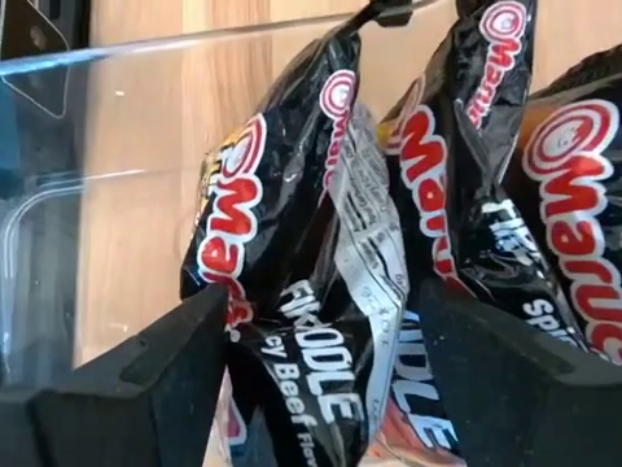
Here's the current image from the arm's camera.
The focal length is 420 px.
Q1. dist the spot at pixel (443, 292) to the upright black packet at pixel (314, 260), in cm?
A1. ~3.0 centimeters.

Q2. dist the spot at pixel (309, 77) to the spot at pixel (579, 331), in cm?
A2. ~8.3 centimeters.

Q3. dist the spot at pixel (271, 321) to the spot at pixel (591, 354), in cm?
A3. ~6.0 centimeters.

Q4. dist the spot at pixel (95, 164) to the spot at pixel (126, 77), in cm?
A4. ~4.6 centimeters.

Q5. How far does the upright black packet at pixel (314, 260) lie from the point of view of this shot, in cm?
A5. ~9.9 centimeters.

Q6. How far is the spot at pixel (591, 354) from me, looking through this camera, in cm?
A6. ~6.8 centimeters.

